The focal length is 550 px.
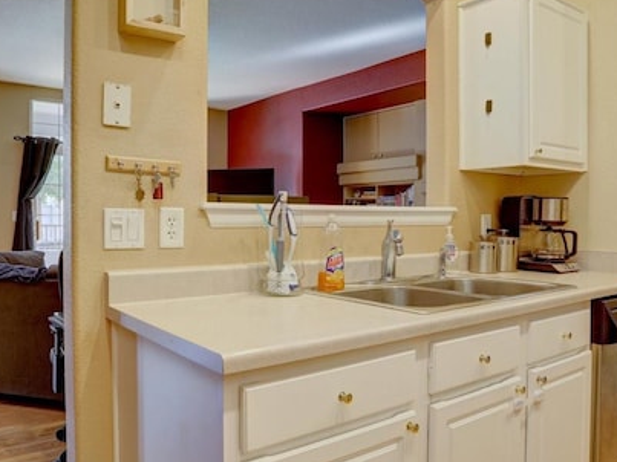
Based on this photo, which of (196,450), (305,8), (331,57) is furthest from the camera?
(331,57)

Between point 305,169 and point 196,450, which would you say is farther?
point 305,169

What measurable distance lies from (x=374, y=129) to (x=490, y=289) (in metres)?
4.23

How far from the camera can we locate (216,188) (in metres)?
5.68

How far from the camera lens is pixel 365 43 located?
4804 millimetres

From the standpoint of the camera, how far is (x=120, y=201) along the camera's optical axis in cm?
142

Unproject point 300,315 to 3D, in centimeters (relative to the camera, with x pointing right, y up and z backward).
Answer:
(-2, -20, -132)

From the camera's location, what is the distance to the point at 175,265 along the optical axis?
1.52 metres

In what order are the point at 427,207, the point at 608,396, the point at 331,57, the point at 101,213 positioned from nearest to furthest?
the point at 101,213, the point at 608,396, the point at 427,207, the point at 331,57

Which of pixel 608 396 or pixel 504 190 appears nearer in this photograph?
pixel 608 396

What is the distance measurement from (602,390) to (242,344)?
4.77ft

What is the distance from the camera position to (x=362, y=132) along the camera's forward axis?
20.6ft

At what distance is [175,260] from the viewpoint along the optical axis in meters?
1.53

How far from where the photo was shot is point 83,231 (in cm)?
136

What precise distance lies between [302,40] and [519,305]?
366 centimetres

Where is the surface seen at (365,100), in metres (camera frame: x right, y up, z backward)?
(0.57, 1.34, -5.70)

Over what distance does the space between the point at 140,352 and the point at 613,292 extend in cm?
159

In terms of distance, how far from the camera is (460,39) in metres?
2.37

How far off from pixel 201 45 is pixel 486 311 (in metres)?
1.07

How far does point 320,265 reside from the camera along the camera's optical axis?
6.12 ft

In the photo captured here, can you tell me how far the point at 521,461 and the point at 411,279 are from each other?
703mm

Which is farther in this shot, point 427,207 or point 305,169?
point 305,169

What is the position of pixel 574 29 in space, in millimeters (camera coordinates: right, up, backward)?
(1115, 848, -2402)
